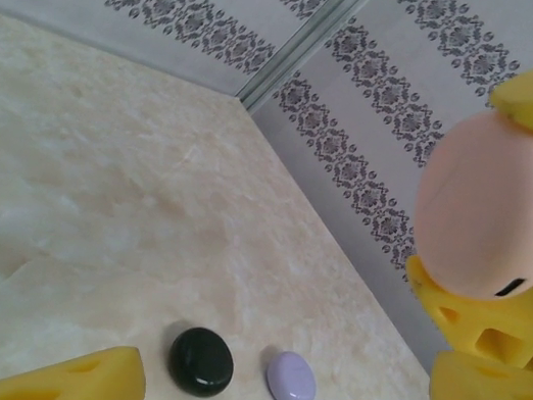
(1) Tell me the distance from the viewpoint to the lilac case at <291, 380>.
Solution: 33.3 centimeters, roughly.
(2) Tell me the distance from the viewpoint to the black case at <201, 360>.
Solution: 27.5 centimeters, roughly.
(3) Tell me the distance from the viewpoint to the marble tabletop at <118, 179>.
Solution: 35.2 centimeters, roughly.
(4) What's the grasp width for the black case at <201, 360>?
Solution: I'd put it at 4.8 centimeters.
